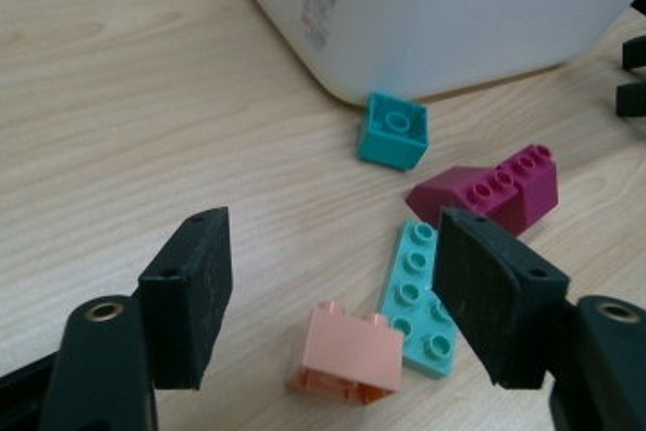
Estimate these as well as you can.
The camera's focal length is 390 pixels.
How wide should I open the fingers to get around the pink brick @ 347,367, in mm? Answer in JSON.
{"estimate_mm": 31}
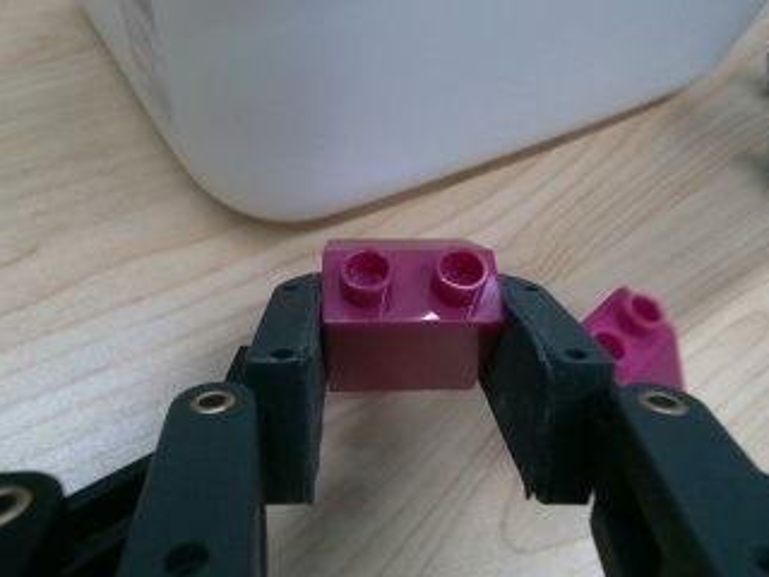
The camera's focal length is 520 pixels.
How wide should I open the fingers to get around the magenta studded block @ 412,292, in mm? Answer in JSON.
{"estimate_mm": 31}
